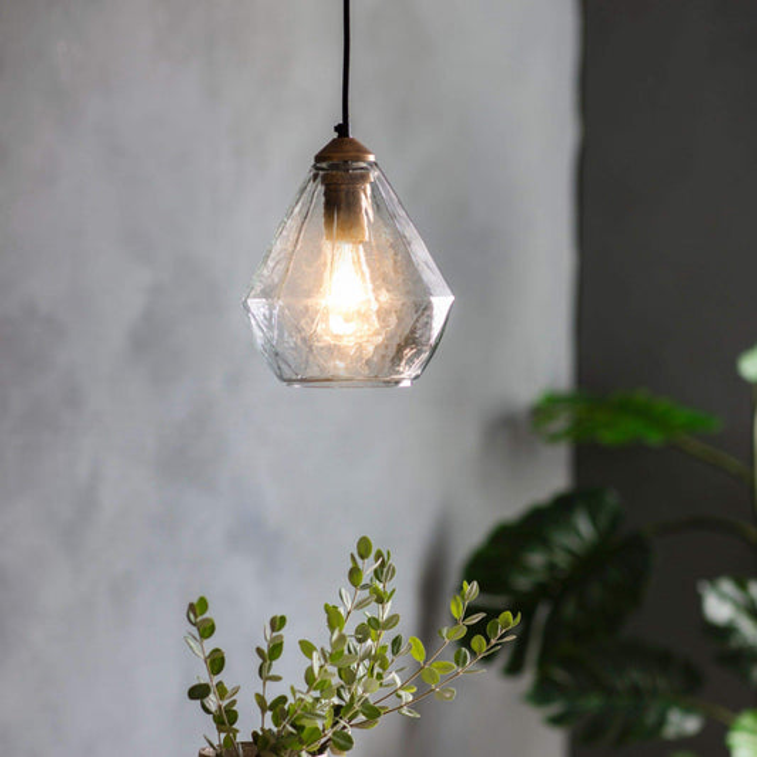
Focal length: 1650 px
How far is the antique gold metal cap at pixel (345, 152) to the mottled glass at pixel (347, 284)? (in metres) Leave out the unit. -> 0.13
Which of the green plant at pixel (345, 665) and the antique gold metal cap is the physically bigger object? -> green plant
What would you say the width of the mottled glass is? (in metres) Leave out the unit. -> 0.22
